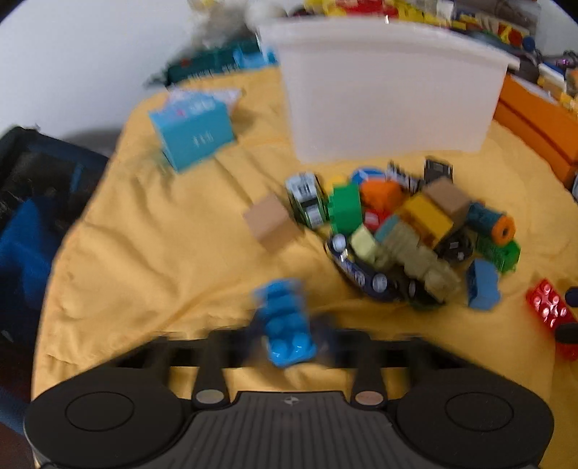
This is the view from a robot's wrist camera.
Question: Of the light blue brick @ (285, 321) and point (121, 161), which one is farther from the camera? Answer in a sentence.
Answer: Of the pair point (121, 161) and the light blue brick @ (285, 321), the one farther out is point (121, 161).

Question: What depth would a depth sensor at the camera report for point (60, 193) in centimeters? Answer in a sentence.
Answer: From the viewpoint of this photo, point (60, 193) is 53.8 cm away.

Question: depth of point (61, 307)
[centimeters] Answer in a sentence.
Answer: Relative to the camera, point (61, 307) sits at a depth of 17.7 cm.

